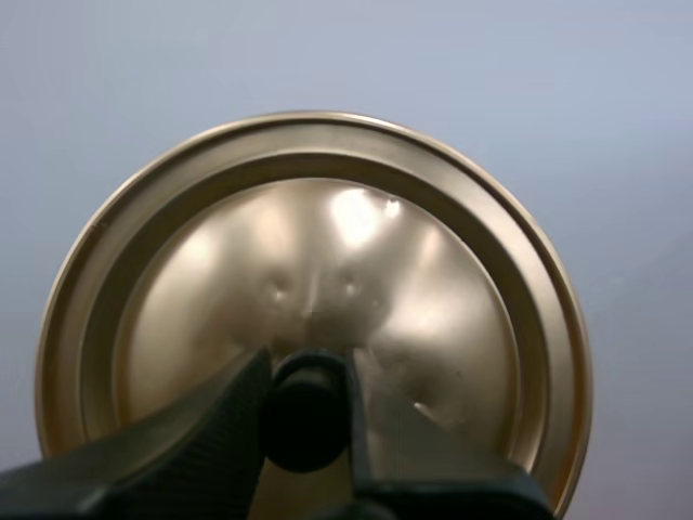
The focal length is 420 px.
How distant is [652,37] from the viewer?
487 millimetres

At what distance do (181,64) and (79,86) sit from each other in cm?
10.5

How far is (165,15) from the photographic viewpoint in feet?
1.428

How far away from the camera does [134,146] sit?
442mm

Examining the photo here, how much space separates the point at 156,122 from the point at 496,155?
378 millimetres

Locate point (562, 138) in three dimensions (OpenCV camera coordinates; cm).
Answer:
(24.6, -14.3, 49.3)

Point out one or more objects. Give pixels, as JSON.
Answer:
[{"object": "lid", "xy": [325, 239]}]

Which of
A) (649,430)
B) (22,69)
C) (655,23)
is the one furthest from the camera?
(649,430)

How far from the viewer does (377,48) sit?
463mm

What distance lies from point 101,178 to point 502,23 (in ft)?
1.554

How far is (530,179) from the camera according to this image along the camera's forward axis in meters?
0.496

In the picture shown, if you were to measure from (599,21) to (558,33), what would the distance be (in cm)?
5.0

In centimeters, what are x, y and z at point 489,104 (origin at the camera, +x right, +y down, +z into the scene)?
(15.6, -17.8, 48.2)

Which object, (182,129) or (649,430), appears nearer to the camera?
(182,129)

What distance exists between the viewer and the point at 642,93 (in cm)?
49.4

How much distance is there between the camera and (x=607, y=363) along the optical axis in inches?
21.10

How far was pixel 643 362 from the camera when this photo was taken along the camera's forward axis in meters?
0.540
